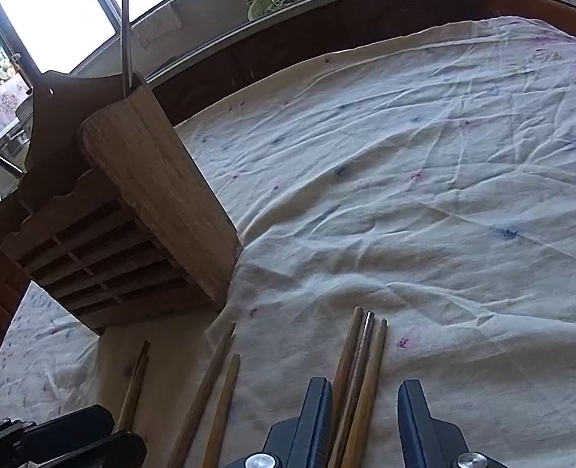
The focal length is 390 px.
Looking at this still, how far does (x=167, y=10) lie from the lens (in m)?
1.50

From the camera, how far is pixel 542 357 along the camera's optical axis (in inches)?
4.74

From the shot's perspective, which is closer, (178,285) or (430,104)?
(178,285)

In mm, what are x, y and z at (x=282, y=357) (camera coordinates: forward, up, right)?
(185, -61, -4)

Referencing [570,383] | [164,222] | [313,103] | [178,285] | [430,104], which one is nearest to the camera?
[570,383]

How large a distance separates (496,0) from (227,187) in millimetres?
733

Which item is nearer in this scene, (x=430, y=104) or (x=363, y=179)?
(x=363, y=179)

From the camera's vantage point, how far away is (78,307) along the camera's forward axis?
267 millimetres

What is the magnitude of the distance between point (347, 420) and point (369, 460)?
20 mm

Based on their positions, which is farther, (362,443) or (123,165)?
(123,165)

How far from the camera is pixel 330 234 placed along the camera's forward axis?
0.775 ft

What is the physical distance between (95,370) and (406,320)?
0.760ft

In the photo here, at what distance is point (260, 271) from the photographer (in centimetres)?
24.0

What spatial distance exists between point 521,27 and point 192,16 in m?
1.56

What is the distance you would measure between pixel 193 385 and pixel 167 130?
0.485 feet

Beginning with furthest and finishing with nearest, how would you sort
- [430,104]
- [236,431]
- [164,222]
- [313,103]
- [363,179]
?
[313,103]
[430,104]
[363,179]
[164,222]
[236,431]

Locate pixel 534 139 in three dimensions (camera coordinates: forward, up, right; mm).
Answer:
(213, 69, 158)

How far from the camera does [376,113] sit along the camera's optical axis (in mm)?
329

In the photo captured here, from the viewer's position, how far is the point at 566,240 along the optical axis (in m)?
0.15

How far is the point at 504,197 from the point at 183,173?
0.616ft

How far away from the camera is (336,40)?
1069 mm

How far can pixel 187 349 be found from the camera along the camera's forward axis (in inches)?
8.81

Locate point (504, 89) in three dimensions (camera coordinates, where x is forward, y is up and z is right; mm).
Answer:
(274, 130, 174)
